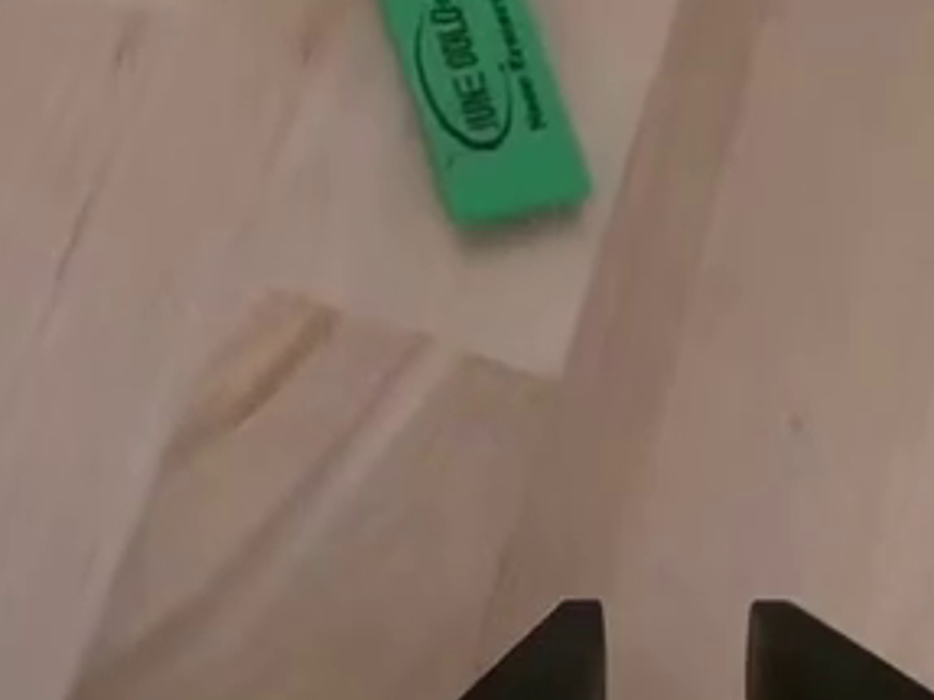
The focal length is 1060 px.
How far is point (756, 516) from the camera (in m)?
0.146
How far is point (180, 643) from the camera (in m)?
0.133
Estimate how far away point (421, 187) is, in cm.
15.0
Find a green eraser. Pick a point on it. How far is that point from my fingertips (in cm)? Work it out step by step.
Where the fingertips would meet: pixel (697, 642), depth ≈ 10.9 cm
Green eraser: pixel (476, 76), depth ≈ 15.1 cm
Ahead = object depth − fingertip depth = 15.1 − 10.9 = 4.2 cm
Right of the fingertips ≈ -2.8 cm
Down from the fingertips ≈ -7.4 cm
Total distance = √(ahead² + right² + down²) = √(4.2² + (-2.8)² + (-7.4)²) = 9.0 cm
